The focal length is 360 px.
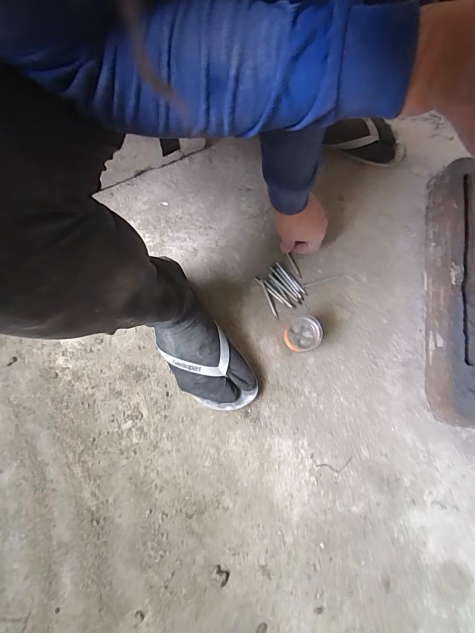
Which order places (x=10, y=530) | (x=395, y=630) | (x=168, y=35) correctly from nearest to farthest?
(x=168, y=35) < (x=395, y=630) < (x=10, y=530)

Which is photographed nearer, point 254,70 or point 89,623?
point 254,70

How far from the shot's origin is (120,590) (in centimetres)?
56.6

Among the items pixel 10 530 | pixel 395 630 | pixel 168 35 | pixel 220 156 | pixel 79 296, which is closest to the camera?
pixel 168 35

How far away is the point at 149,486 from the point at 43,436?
0.191m

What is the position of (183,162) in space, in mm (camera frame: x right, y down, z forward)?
(-101, -303, 694)

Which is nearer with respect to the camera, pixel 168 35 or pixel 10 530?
pixel 168 35

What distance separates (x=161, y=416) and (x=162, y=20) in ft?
1.741

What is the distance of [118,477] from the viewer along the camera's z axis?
1.951 ft

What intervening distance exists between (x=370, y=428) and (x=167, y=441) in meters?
0.333

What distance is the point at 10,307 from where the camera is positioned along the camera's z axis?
201 millimetres

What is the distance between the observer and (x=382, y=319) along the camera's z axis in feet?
2.010

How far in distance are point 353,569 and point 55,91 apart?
2.216ft

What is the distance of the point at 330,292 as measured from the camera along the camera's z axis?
0.626 meters

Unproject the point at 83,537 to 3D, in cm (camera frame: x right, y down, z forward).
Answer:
(-23.1, 33.6, 58.2)

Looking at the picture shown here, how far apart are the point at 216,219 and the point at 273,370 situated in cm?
30.0

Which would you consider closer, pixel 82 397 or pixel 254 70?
pixel 254 70

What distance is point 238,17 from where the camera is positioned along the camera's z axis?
0.206 meters

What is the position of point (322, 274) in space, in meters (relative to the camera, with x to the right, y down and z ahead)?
(0.157, -0.078, 0.634)

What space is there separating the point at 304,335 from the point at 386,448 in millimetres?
226

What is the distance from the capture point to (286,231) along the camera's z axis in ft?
1.780

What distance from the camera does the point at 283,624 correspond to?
1.771ft

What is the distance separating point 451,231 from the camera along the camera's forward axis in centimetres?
56.5
